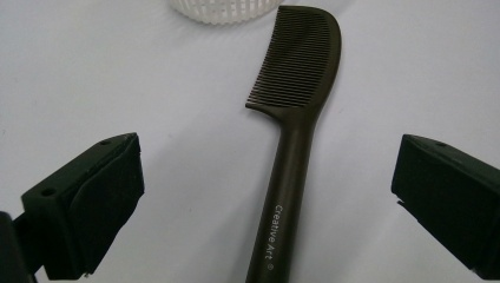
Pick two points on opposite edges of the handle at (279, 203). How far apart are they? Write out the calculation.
Real size ~ 1.8 cm
Endpoints: (266, 200), (300, 208)
Size in pixels = sqrt((300 - 266)**2 + (208 - 200)**2) = 35 px
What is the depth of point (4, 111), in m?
0.175
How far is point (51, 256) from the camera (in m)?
0.060
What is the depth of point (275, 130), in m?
0.162
